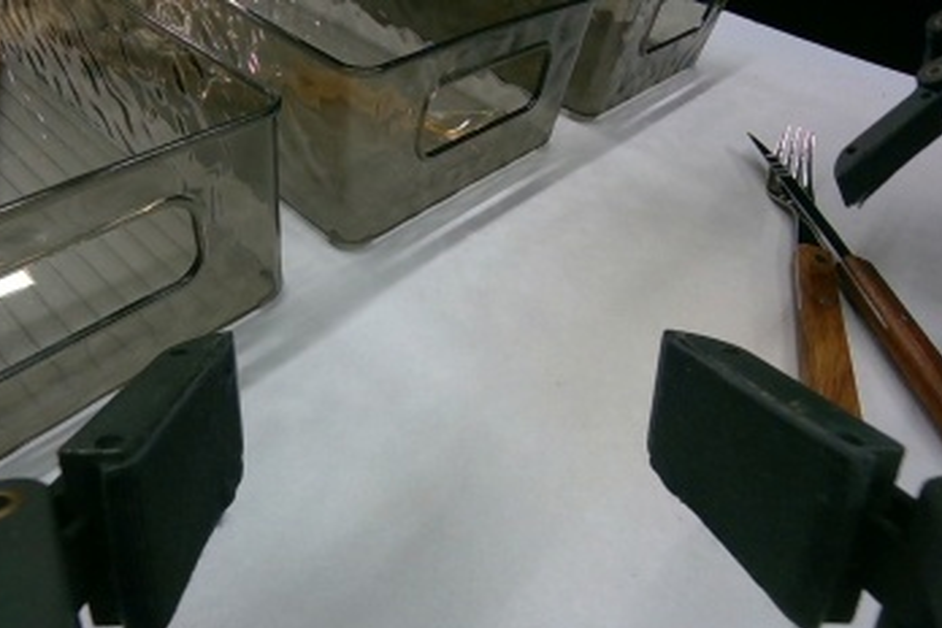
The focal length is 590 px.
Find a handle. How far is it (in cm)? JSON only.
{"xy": [824, 347], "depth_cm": 21.9}
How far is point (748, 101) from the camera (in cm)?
38.2
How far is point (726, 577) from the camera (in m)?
0.17
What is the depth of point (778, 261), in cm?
27.0
